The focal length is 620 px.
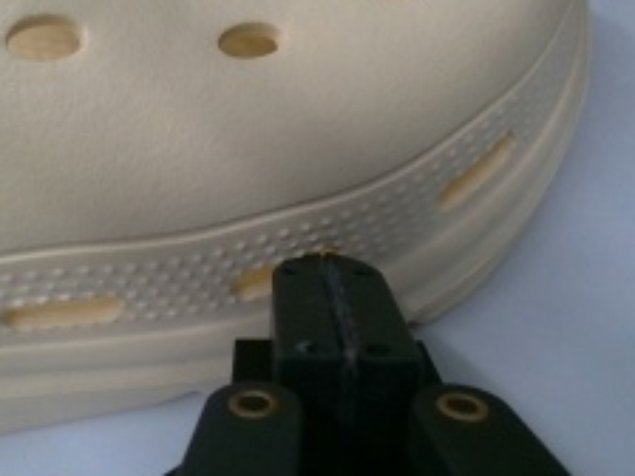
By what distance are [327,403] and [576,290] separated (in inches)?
3.19

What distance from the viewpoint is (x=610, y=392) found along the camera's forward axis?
0.406 feet

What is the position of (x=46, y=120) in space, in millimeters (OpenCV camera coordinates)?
(-33, -14, 73)

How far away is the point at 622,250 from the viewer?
0.453 feet

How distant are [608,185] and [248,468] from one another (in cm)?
11.9

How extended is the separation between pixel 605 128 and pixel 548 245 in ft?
0.116

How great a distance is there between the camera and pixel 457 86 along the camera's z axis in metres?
0.110

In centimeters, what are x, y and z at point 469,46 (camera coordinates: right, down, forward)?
(2.6, -3.3, 11.0)

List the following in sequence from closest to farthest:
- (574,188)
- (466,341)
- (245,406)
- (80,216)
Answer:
(245,406)
(80,216)
(466,341)
(574,188)

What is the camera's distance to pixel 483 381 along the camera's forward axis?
0.126m

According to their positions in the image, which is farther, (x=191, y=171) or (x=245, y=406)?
(x=191, y=171)

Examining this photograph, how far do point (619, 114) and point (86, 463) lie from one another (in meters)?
0.142

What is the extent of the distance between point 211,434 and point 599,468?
86 mm

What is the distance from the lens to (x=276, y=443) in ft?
0.202

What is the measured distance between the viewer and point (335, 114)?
0.338ft

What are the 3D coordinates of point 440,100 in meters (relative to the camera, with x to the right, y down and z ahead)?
(0.021, -0.024, 0.110)

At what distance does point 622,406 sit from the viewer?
0.122 meters

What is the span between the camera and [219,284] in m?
0.091

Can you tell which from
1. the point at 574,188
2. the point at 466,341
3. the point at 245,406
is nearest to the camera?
the point at 245,406

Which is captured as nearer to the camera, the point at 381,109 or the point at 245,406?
the point at 245,406

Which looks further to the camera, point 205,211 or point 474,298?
point 474,298

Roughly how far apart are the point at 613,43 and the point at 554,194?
0.164 feet

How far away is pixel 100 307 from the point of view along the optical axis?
8.8 cm
